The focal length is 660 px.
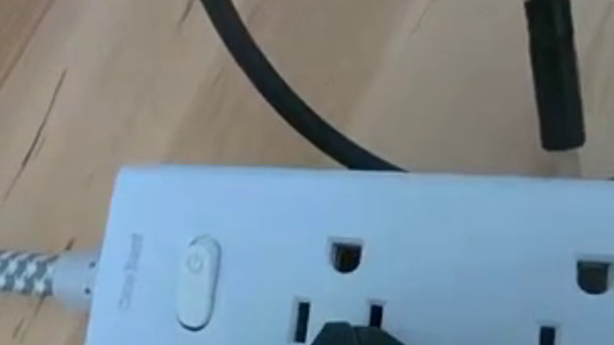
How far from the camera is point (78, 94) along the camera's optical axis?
5.89 inches

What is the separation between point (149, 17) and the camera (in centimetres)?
14.9

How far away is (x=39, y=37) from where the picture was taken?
15.6 cm

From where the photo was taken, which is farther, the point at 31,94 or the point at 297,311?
the point at 31,94

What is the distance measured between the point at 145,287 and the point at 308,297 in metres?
0.029

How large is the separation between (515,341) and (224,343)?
45 mm

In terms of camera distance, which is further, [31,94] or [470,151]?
[31,94]

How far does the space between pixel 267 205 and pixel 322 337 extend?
2.5cm

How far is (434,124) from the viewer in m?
0.125

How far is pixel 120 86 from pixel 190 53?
0.057ft

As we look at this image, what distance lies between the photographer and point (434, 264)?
0.101m

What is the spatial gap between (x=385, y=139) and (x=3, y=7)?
0.330ft

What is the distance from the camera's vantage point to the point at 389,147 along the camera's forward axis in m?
0.126

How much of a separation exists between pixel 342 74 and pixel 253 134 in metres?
0.021

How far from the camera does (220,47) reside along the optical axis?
14.2cm

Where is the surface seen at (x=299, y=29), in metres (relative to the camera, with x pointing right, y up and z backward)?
(-0.002, 0.029, -0.138)

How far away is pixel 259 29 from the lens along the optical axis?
0.140 meters

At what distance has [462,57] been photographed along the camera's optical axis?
0.415 ft

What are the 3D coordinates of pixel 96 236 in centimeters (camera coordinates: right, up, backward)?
(-4.5, -1.4, -13.9)

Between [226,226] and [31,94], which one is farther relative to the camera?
[31,94]

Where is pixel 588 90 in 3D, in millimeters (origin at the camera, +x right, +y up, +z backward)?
(49, 14, -119)
